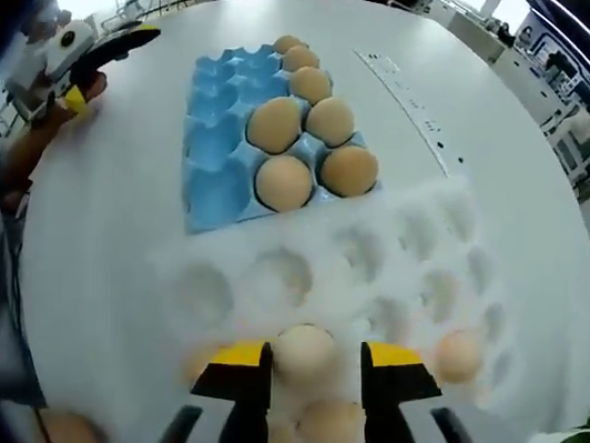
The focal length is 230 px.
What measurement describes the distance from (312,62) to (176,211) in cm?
19.7

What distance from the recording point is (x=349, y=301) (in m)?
0.14

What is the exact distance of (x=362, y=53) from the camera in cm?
30.6

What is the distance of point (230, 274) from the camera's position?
138 millimetres

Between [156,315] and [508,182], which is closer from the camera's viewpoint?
[156,315]

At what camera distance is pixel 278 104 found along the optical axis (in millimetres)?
165

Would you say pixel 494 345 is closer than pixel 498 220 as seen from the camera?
Yes

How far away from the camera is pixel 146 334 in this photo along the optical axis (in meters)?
0.14

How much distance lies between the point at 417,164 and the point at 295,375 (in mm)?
226

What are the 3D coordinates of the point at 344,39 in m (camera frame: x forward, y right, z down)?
(0.326, 0.080, -0.336)

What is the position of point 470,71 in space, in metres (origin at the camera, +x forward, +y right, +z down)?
(0.384, 0.439, -0.405)

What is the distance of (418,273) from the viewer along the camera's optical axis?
14.7 centimetres

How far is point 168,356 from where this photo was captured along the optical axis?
0.14 metres

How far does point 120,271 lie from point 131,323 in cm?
4.5

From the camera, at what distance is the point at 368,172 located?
155 mm

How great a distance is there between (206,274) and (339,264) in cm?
8.5

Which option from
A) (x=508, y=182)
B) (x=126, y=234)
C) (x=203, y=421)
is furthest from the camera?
(x=508, y=182)
